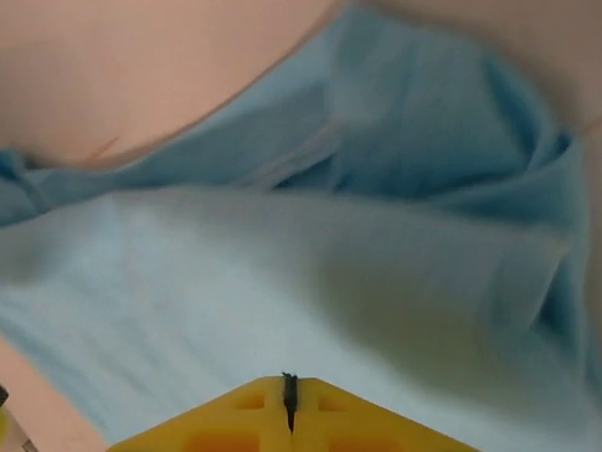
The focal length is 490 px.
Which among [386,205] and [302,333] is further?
[302,333]

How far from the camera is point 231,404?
0.078m

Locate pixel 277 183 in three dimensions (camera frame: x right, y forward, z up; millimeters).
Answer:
(-6, 128, 11)

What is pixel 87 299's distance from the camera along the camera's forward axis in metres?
0.201

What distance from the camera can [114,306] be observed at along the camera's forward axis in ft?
0.635

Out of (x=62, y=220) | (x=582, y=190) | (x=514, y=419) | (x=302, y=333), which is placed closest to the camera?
(x=582, y=190)

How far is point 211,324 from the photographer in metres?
0.160

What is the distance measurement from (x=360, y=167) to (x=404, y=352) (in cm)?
4.3

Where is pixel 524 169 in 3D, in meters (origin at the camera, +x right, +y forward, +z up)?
(0.041, 0.091, 0.010)

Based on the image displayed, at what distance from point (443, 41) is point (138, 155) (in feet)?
0.351

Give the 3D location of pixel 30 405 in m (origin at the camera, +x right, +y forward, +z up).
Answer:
(-0.279, 0.490, -0.185)

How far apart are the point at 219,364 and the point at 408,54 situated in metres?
0.125

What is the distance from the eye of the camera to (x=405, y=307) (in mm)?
109

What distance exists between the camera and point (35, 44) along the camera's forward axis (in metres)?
0.160

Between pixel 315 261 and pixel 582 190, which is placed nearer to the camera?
pixel 582 190

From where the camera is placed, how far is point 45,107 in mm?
176

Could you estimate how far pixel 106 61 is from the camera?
5.67 inches

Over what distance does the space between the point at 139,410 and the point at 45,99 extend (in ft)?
0.500

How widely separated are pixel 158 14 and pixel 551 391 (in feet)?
0.418

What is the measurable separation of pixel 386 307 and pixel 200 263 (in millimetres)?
59

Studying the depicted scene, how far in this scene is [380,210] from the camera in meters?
0.109

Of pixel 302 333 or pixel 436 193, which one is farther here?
pixel 302 333

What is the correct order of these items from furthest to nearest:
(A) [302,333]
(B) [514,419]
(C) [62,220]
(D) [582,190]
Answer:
(C) [62,220] → (A) [302,333] → (B) [514,419] → (D) [582,190]
